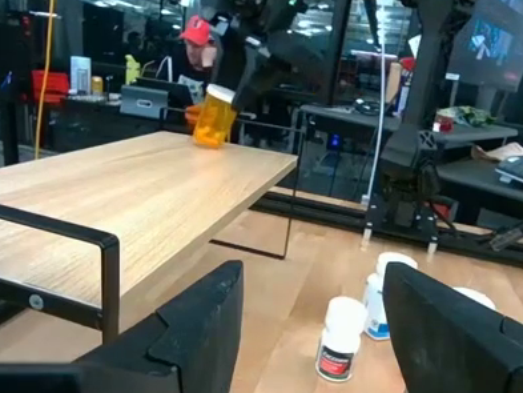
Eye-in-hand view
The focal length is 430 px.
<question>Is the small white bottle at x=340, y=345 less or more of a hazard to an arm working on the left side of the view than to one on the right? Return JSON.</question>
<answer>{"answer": "less"}</answer>
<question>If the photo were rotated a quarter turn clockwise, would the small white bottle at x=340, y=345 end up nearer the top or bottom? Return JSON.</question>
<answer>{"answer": "bottom"}</answer>
